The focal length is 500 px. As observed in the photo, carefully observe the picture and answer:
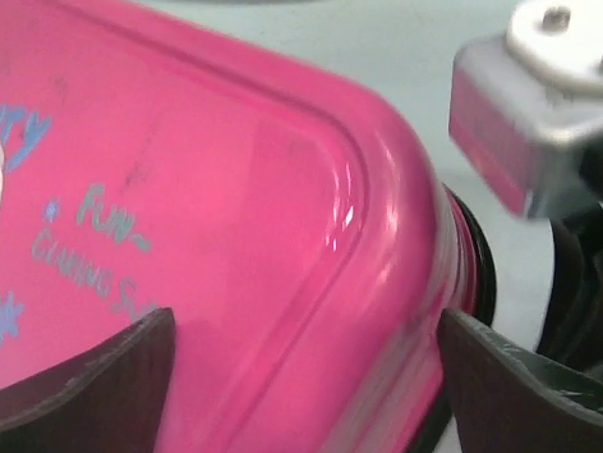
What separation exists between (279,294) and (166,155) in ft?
0.22

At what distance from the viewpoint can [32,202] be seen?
18.3 centimetres

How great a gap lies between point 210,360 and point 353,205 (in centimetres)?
5.9

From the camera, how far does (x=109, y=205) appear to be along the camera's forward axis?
0.17 m

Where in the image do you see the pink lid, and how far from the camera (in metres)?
(219,227), 0.149 metres

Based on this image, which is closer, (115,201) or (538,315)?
(115,201)

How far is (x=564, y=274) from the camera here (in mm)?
158

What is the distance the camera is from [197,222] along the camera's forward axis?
0.15 metres

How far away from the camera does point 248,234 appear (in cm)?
14.4

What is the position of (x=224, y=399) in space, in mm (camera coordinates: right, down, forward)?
(-20, 47, 128)

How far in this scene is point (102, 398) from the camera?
0.10 m

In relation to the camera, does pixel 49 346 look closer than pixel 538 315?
Yes

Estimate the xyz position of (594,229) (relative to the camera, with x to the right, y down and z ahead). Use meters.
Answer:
(0.083, 0.001, 0.132)

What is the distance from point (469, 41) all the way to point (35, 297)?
0.38m

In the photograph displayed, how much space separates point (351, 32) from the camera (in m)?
0.46

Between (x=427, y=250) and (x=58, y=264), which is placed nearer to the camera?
(x=427, y=250)

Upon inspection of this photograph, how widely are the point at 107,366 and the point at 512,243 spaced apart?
0.30m

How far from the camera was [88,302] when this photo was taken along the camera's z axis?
160 mm
